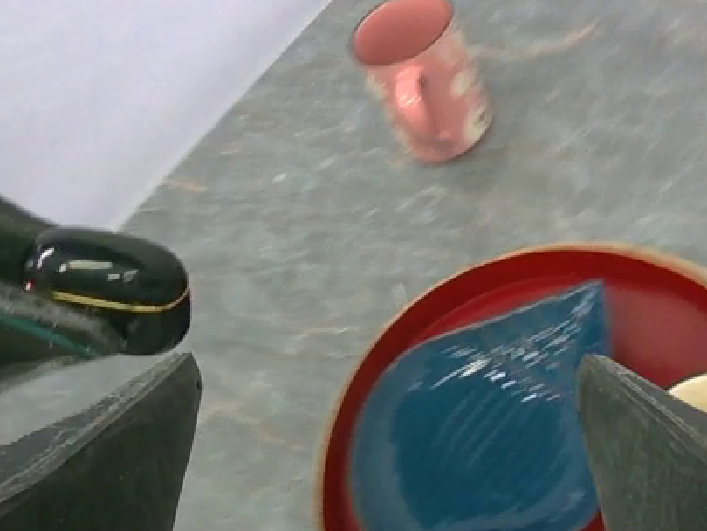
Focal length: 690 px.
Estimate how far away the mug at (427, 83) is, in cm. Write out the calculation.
Real size ≈ 13.8 cm
Edges: (388, 0), (461, 153)
Size in the image = √((461 − 388)² + (153 − 0)²) = 170 px
Distance from the camera = focal length × real size ÷ size in the image = 690 × 13.8 ÷ 170 = 56.0 cm
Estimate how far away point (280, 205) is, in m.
0.652
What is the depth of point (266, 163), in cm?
69.6
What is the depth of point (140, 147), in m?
0.800
